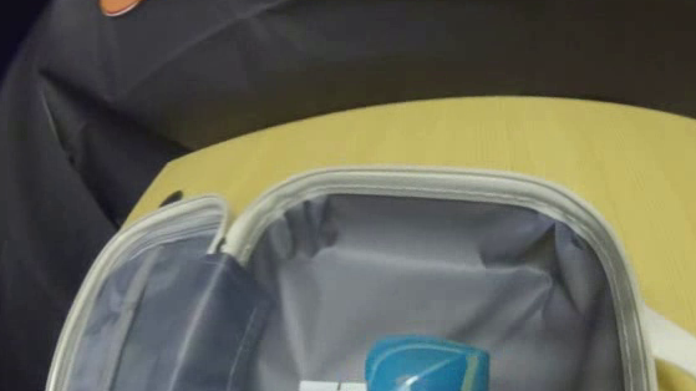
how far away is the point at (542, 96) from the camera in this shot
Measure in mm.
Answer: about 542 mm
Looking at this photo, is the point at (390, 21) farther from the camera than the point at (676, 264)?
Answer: yes
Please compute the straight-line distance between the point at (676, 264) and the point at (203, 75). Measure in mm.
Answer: about 705 mm
